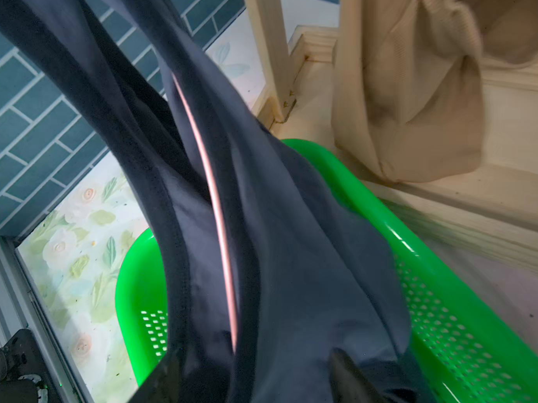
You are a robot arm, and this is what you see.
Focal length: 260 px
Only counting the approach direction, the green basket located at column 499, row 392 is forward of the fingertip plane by 6cm.
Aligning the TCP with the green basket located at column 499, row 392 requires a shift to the right.
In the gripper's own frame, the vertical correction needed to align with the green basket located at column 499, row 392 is 12cm down.
